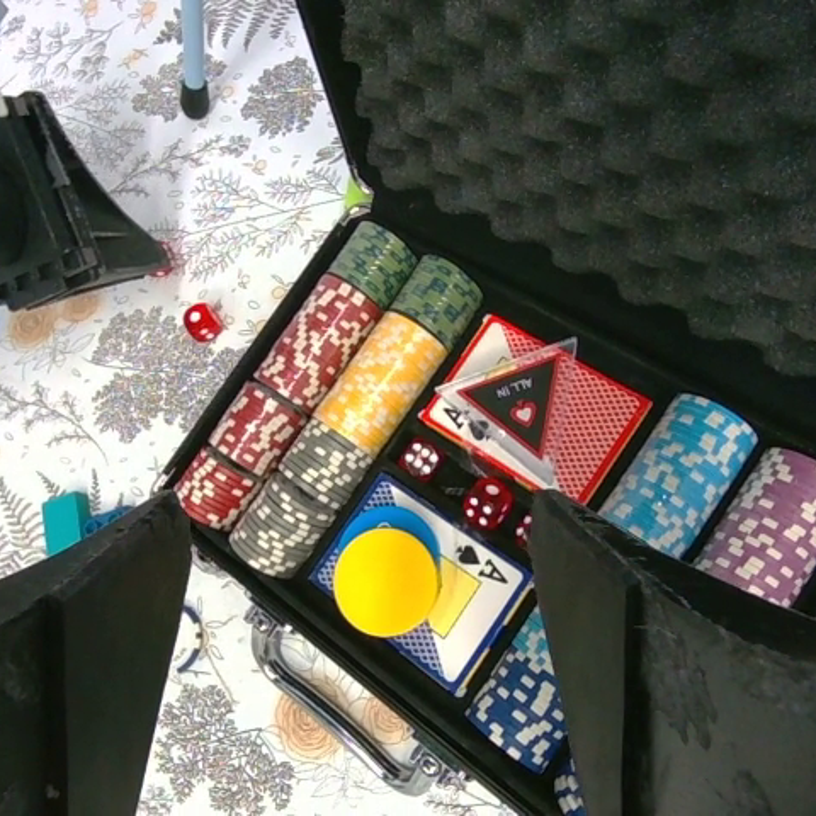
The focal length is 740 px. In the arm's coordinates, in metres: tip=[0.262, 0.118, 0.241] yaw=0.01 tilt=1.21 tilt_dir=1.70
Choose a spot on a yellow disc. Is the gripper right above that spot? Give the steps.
Yellow disc: at (388, 577)
Where the gripper would land: (502, 588)
Offset right in the image ≈ -0.051 m
Offset up in the image ≈ 0.006 m
Image right, in the arm's axes = (cos(yaw), sin(yaw)) = (cos(0.01), sin(0.01)) = (1.000, 0.010)
Image up, in the arm's axes = (-sin(yaw), cos(yaw)) = (-0.010, 1.000)
Move = offset right × image right + offset up × image up = -0.051 × (1.000, 0.010) + 0.006 × (-0.010, 1.000) = (-0.051, 0.005) m
Goal = tip + move = (0.262, 0.118) + (-0.051, 0.005) = (0.211, 0.123) m
Length of the move = √((-0.051)² + 0.005²) = 0.051 m
Lined up (within 0.02 m)? 0.051 ≥ 0.02, so no
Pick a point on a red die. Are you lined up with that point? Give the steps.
Red die: at (488, 500)
Where the gripper would land: (502, 588)
Offset right in the image ≈ -0.004 m
Offset up in the image ≈ 0.040 m
Image right, in the arm's axes = (cos(yaw), sin(yaw)) = (cos(0.01), sin(0.01)) = (1.000, 0.010)
Image up, in the arm's axes = (-sin(yaw), cos(yaw)) = (-0.010, 1.000)
Move = offset right × image right + offset up × image up = -0.004 × (1.000, 0.010) + 0.040 × (-0.010, 1.000) = (-0.004, 0.040) m
Goal = tip + move = (0.262, 0.118) + (-0.004, 0.040) = (0.258, 0.158) m
Length of the move = √((-0.004)² + 0.040²) = 0.040 m
Lined up (within 0.02 m)? 0.040 ≥ 0.02, so no
